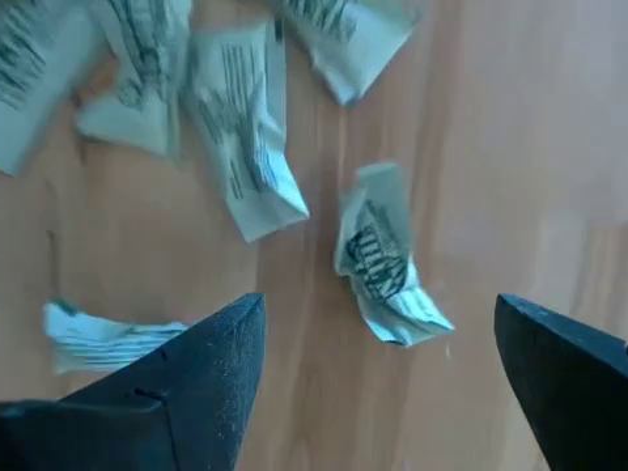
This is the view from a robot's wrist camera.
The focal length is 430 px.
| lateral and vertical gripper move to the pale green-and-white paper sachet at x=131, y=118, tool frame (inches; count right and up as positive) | -2.7, 1.8 |
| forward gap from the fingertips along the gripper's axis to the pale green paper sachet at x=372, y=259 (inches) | 0.8 |
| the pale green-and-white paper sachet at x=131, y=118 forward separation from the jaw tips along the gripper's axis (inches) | 0.8 |
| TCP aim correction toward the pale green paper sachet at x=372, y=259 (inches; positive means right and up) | -0.1, 0.2 |
